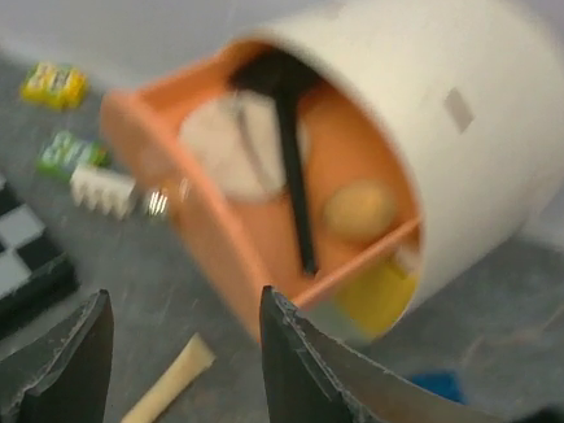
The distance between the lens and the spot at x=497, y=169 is 14.5 in.
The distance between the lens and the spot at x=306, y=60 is 16.2 in.
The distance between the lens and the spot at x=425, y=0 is 15.9 in.
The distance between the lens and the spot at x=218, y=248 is 11.9 in.
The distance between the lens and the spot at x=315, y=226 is 13.8 in.
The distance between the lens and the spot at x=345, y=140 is 15.4 in.
